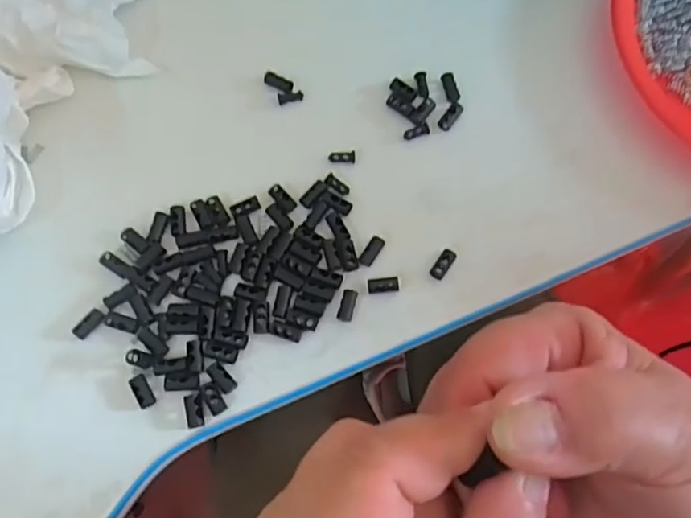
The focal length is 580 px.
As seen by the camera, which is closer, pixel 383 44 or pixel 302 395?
pixel 302 395

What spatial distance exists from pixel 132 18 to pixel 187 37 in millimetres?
41

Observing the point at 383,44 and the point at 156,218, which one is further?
the point at 383,44

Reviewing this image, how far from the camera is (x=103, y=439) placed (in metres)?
0.323

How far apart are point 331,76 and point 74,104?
0.557ft

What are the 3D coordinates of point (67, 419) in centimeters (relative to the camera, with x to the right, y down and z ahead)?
(-15.3, 8.9, 32.8)

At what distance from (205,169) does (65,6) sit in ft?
0.538

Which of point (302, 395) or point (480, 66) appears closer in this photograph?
point (302, 395)

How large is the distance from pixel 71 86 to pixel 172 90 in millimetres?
67

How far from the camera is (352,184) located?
14.39 inches

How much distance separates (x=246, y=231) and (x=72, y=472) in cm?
16.1

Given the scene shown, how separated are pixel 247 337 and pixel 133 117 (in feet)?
0.554

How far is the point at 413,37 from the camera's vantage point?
15.62 inches

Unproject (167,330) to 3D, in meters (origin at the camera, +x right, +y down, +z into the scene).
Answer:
(-0.101, 0.040, 0.335)

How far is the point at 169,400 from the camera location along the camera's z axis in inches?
12.87

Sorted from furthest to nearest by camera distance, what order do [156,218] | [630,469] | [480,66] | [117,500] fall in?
[480,66] → [156,218] → [117,500] → [630,469]

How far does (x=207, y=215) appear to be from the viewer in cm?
35.8

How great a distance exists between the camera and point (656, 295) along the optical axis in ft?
2.945

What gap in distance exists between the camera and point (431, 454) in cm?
13.4

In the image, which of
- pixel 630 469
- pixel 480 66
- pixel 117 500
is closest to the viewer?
pixel 630 469

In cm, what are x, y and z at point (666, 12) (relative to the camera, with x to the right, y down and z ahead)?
(22.2, -17.0, 39.4)

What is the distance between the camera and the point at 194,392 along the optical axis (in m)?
0.325

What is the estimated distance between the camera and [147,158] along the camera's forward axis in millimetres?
375
